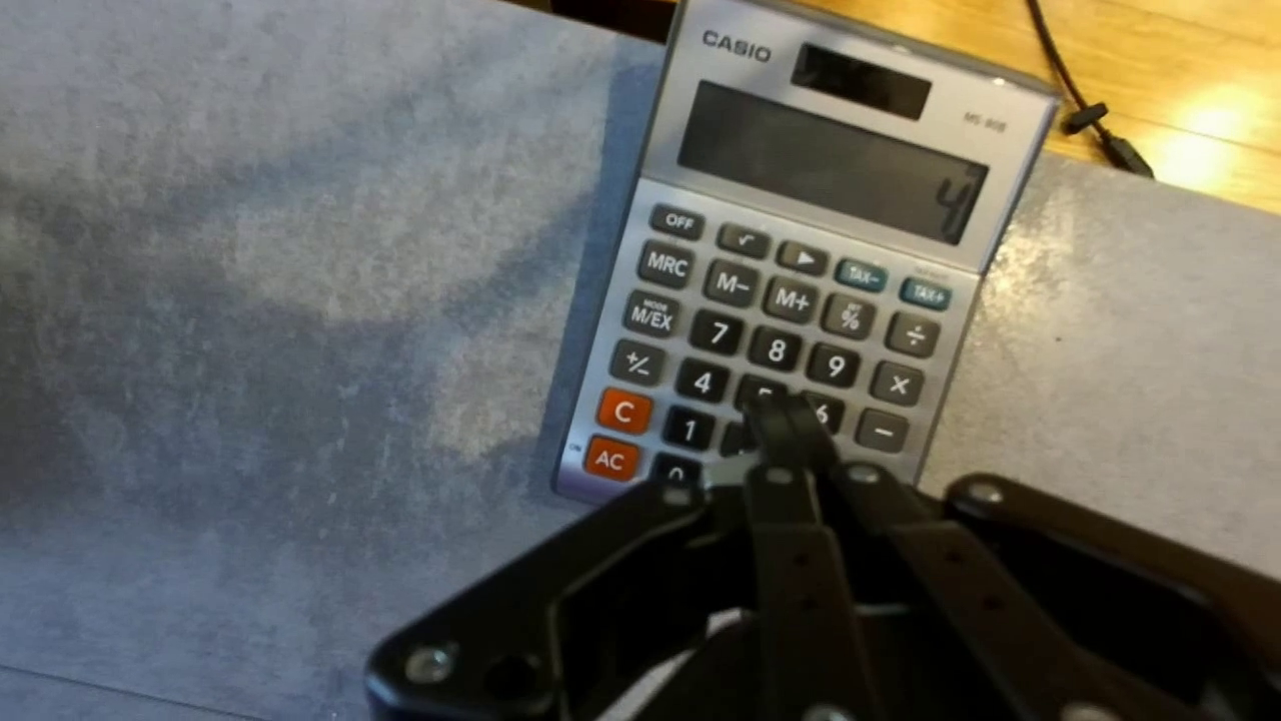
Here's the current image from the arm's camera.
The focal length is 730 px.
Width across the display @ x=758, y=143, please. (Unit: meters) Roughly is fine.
I'd put it at 0.02m.
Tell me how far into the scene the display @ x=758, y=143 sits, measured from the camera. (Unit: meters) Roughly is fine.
0.20m from the camera.
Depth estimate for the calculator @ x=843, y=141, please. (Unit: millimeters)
Estimated at 200mm.
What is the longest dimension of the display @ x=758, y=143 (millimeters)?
Best guess, 82mm.
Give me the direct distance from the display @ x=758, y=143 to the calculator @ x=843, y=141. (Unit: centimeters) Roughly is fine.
Straight line: 2cm.
